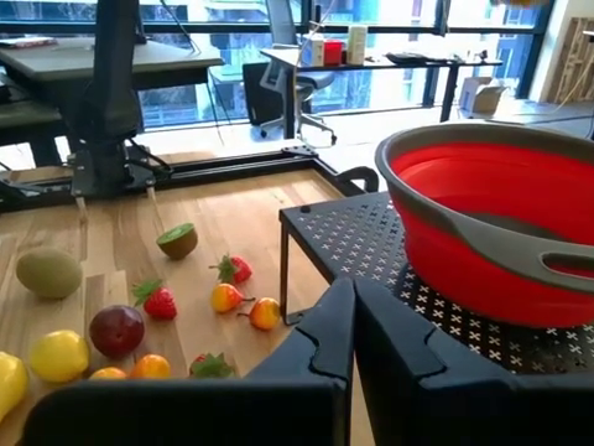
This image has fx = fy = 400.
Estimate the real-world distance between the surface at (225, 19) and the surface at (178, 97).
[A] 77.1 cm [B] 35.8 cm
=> A
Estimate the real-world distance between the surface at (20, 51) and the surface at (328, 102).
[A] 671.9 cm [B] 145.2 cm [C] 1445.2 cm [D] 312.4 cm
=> D
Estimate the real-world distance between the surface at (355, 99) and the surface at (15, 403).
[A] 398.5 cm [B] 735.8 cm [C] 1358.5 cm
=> A
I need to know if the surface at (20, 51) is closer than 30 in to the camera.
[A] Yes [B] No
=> B
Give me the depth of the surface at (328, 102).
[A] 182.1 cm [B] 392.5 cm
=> B
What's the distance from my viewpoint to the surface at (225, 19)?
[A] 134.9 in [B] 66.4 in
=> A
